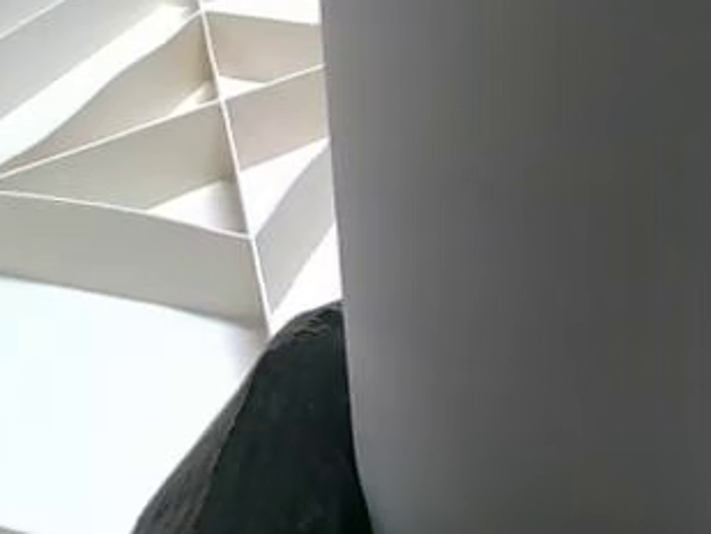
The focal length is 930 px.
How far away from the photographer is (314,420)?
0.219ft

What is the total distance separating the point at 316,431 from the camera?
0.066 m

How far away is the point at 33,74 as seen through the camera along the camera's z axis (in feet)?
1.329

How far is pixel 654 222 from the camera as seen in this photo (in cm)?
4.9

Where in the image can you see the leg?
[622, 155]

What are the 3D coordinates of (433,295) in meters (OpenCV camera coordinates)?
(0.005, 0.002, 0.054)

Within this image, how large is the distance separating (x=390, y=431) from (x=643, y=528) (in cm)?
1.7

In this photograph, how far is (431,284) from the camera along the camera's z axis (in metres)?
0.054

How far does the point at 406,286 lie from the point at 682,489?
21 mm

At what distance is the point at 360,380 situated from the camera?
2.45 inches

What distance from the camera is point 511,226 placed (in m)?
0.051

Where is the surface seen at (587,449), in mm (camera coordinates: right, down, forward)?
(14, 11, 54)

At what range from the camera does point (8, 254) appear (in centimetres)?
29.9

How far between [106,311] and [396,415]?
0.240 m
